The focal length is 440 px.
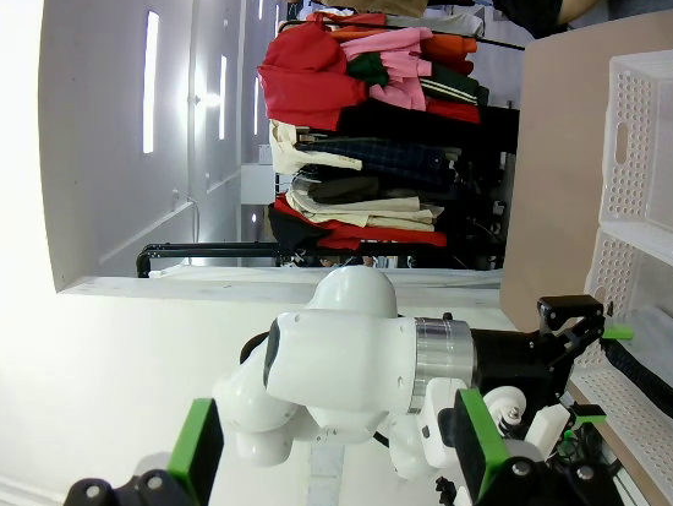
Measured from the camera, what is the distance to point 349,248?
2.121m

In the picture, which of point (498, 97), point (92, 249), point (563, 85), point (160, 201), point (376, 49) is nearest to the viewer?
point (563, 85)

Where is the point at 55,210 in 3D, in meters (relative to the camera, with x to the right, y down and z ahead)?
(-1.373, -0.227, 1.871)

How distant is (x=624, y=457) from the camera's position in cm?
46.9

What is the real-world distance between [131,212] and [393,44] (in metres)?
2.033

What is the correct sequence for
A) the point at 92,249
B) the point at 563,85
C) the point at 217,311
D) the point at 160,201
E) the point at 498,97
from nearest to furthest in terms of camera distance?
the point at 563,85, the point at 217,311, the point at 92,249, the point at 498,97, the point at 160,201

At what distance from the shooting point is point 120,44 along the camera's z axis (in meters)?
2.350

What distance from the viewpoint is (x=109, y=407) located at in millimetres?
2057

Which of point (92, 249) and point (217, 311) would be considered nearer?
point (217, 311)

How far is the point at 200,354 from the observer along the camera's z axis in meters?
1.958

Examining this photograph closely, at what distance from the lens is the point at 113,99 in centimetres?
236.9

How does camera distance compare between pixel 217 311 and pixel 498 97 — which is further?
pixel 498 97

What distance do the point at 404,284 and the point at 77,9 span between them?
2242 millimetres

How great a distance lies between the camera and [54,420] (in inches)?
83.29

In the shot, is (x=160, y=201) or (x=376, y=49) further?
(x=160, y=201)

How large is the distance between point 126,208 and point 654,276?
9.400 feet

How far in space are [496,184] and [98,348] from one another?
281.0 cm

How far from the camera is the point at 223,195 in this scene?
5009mm

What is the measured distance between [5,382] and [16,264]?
841 mm

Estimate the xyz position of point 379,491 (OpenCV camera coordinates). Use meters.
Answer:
(0.240, 1.290, 2.162)

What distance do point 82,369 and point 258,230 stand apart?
13.236 ft

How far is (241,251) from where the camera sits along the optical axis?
7.651ft

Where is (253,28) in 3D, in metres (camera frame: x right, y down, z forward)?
(-1.096, -3.025, 5.401)
